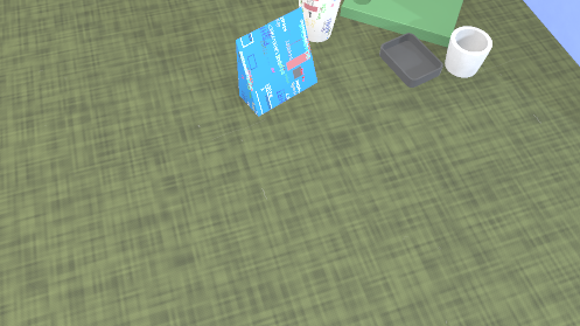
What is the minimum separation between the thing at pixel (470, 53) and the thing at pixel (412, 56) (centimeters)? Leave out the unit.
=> 0.8
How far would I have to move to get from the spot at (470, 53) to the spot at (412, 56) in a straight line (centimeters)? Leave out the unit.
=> 7.3
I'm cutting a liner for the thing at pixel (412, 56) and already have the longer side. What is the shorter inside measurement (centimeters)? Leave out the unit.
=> 4.5
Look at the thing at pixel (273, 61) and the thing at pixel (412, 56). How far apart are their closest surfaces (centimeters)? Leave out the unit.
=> 8.7
